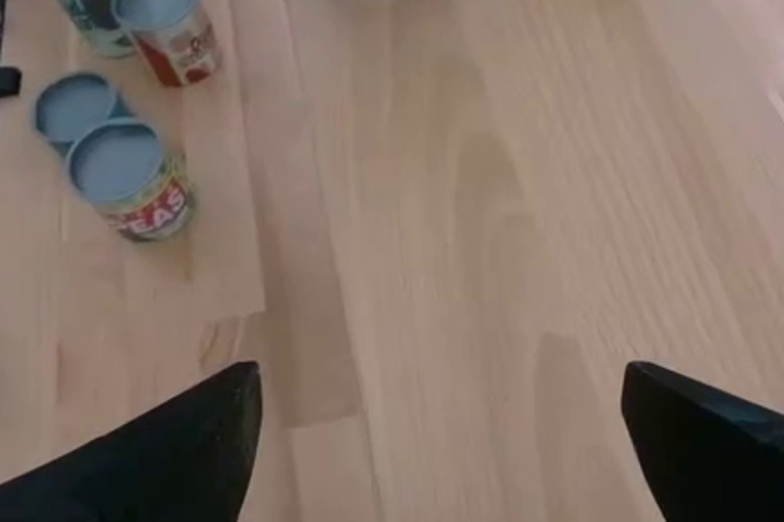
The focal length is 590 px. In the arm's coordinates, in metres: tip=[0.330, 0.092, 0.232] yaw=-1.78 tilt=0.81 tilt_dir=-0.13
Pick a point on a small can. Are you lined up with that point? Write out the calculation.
Small can: pixel (128, 175)
Spot straight below the gripper: (451, 463)
Error right in the picture ~ -0.196 m
Error up in the picture ~ 0.190 m
Picture right, in the arm's axes = (cos(yaw), sin(yaw)) = (cos(-1.78), sin(-1.78)) = (-0.208, -0.978)
Picture up, in the arm's axes = (-sin(yaw), cos(yaw)) = (0.978, -0.208)
Move = error right * picture right + error up * picture up = -0.196 * (-0.208, -0.978) + 0.190 * (0.978, -0.208) = (0.227, 0.152) m
Goal = tip + move = (0.330, 0.092) + (0.227, 0.152) = (0.557, 0.244) m
Distance to move = sqrt(0.227**2 + 0.152**2) = 0.273 m
Lined up (within 0.02 m)? 0.273 >= 0.02, so no
